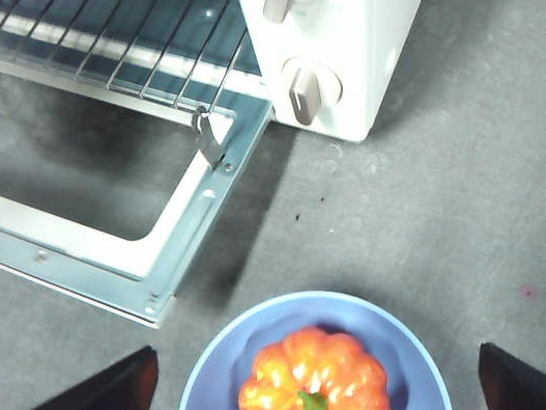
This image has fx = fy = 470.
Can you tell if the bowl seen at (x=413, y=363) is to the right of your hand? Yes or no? Yes.
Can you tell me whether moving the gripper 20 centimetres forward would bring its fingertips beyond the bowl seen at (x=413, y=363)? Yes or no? Yes.
